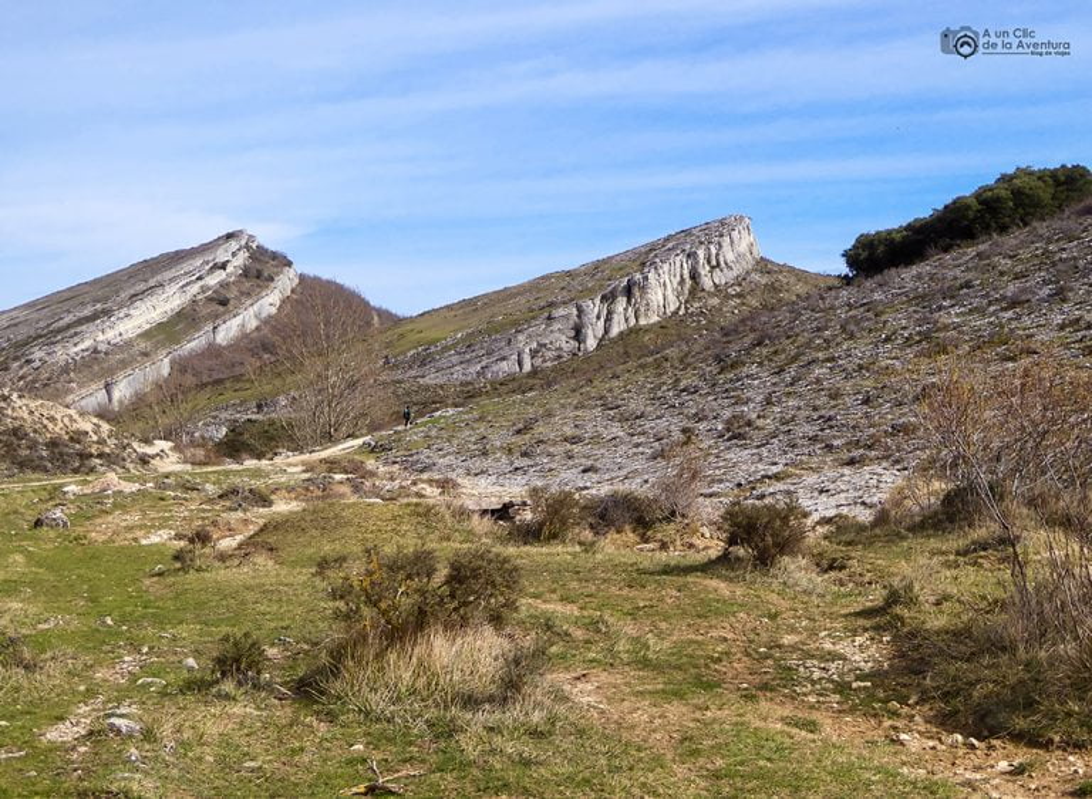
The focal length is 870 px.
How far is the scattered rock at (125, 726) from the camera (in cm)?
757.0
